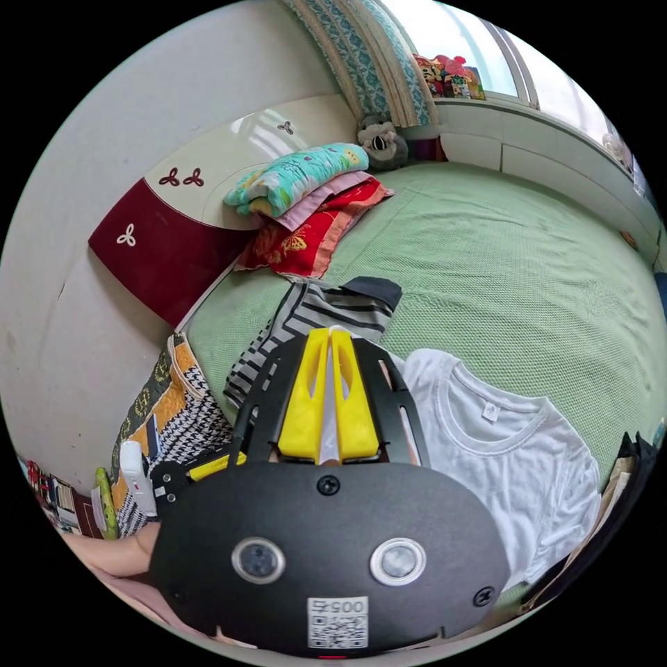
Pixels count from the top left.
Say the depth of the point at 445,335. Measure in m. 0.362 m
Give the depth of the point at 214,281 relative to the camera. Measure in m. 0.760 m
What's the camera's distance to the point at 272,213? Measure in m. 0.569 m
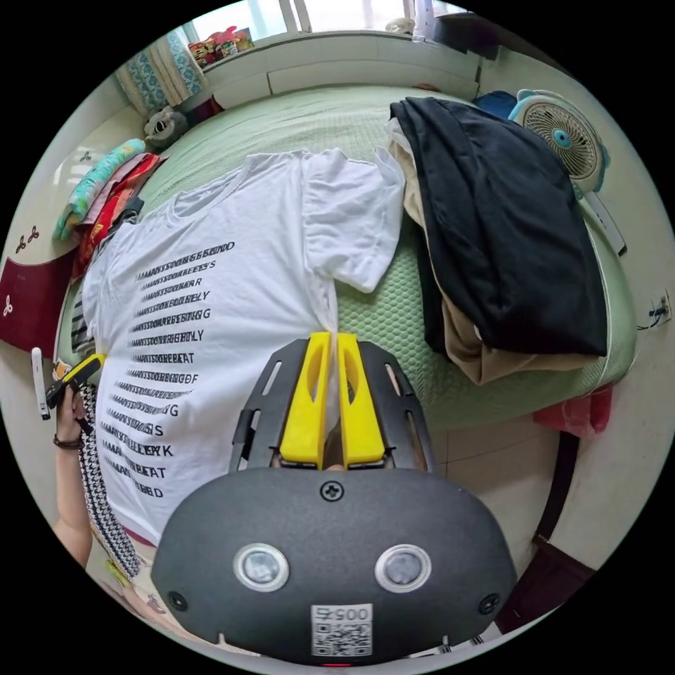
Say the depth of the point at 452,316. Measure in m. 0.133 m
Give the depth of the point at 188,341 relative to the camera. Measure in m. 0.215 m
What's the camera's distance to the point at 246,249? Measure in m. 0.238 m
